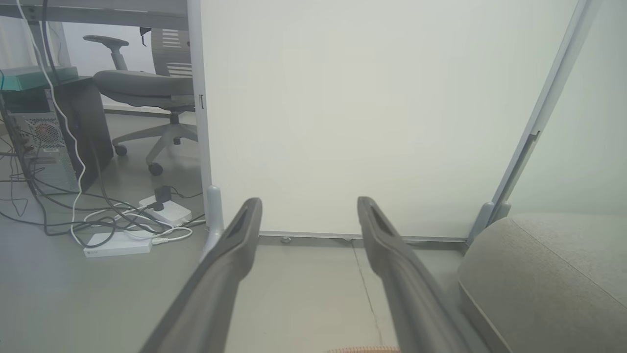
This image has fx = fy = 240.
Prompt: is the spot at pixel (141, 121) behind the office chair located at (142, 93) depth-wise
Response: Yes

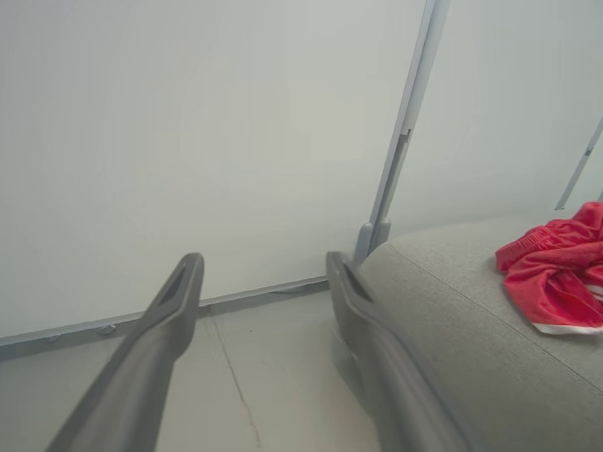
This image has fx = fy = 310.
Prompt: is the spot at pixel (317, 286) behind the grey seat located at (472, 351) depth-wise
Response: Yes

